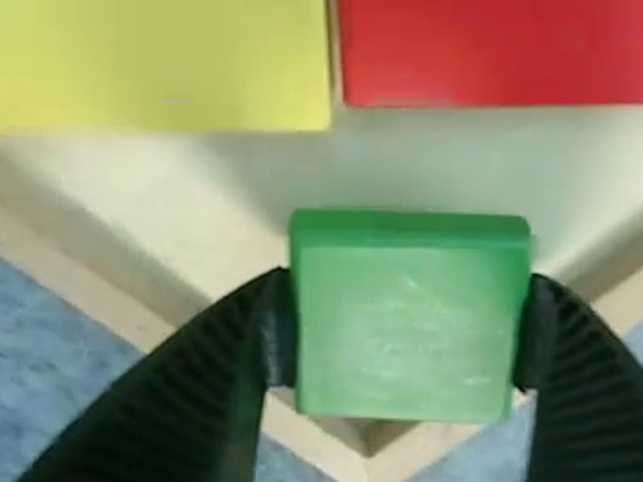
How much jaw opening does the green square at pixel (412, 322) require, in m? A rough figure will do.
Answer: 0.03 m
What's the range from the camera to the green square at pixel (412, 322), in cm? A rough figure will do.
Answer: 11 cm
